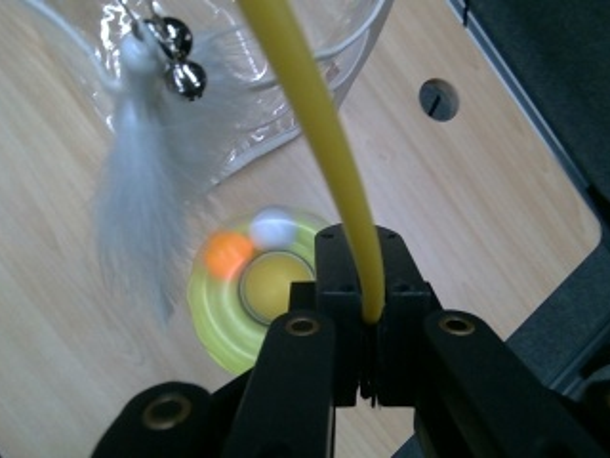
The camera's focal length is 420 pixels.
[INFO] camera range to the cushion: not in frame
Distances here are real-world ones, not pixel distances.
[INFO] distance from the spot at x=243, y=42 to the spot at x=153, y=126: 121 mm
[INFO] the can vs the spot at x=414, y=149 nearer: can not visible
